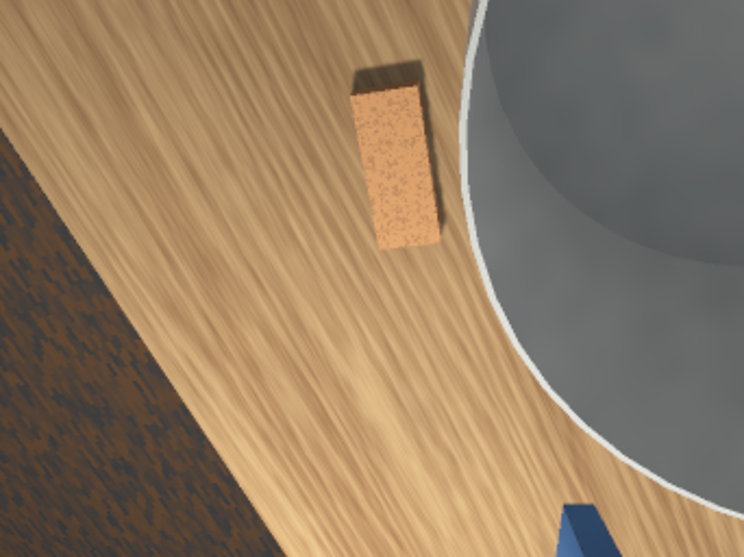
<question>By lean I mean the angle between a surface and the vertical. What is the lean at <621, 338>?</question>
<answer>2 degrees</answer>
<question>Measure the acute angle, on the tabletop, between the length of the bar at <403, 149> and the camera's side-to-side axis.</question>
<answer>80 degrees</answer>
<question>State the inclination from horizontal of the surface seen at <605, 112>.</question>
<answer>0 degrees</answer>
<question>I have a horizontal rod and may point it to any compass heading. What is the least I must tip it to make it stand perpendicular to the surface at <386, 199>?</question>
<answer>90 degrees</answer>
